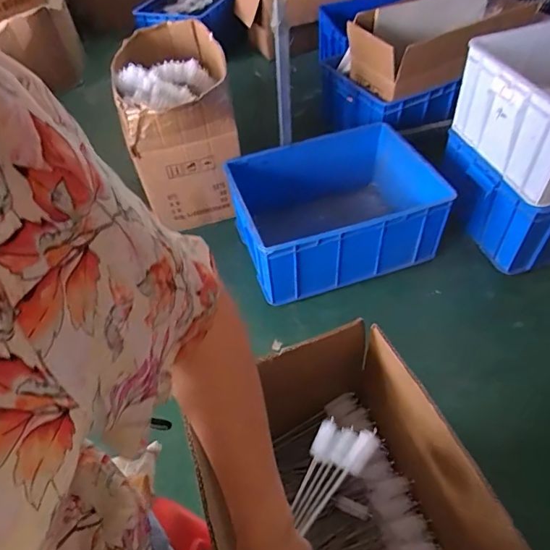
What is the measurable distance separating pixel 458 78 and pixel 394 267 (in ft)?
2.135

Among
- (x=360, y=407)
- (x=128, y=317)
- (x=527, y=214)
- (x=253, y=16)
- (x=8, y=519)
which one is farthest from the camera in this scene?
(x=253, y=16)

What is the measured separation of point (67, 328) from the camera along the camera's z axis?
7.12 inches

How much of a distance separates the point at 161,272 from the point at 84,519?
0.161 m

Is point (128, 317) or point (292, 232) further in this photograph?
point (292, 232)

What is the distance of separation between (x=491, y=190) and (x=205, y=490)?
104.6 cm

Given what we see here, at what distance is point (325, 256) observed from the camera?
1.147 meters

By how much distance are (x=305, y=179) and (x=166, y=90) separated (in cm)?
51.1

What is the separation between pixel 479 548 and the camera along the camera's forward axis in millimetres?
536

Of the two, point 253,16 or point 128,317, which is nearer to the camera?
point 128,317

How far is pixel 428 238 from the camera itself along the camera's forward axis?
1.214 meters

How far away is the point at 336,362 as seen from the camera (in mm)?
765

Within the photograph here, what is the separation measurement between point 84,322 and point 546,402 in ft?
4.211

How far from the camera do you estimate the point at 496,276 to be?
125.1 centimetres

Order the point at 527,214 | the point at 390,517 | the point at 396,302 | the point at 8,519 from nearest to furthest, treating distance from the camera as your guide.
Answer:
the point at 8,519 → the point at 390,517 → the point at 527,214 → the point at 396,302

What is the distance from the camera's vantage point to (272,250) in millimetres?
1073

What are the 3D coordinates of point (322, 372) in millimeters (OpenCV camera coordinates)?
(84, 173, 787)

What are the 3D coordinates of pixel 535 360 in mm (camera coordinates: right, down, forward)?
(676, 222, 1169)

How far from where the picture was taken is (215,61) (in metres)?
1.373

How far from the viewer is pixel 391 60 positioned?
4.322 feet

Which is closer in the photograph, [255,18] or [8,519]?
[8,519]

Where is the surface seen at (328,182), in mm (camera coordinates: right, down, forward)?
(182, -312, 1508)

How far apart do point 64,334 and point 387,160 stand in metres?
1.371
